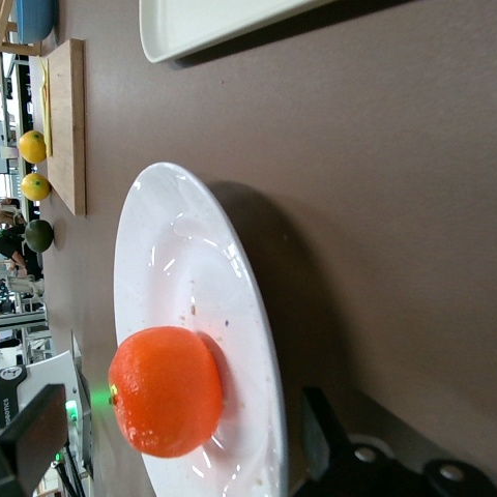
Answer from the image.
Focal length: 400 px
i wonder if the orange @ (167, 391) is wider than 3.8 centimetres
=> yes
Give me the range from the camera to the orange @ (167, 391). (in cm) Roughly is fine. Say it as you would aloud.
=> twenty centimetres
